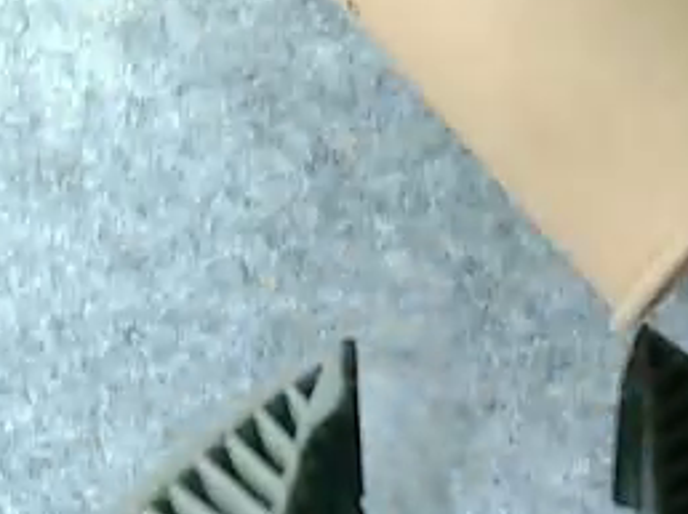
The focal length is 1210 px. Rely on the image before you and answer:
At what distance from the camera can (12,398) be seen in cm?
26.8

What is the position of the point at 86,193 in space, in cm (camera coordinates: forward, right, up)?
(25.2, -5.2, 1.3)

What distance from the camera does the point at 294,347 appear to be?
246 millimetres

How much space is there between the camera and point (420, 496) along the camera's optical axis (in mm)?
247

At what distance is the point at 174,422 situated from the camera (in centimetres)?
25.8

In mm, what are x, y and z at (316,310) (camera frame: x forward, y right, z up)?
(244, -5, -11)

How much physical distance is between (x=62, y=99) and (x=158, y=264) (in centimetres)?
3.8

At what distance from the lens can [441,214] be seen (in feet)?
0.762

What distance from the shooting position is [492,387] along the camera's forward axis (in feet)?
0.782

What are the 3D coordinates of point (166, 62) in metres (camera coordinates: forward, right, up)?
(0.241, -0.034, 0.038)

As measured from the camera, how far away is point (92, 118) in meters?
0.248

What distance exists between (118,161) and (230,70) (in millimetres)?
30

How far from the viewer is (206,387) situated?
0.254m

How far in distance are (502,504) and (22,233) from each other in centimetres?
11.2

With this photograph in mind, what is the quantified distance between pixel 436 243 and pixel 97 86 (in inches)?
2.91

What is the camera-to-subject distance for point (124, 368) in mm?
259
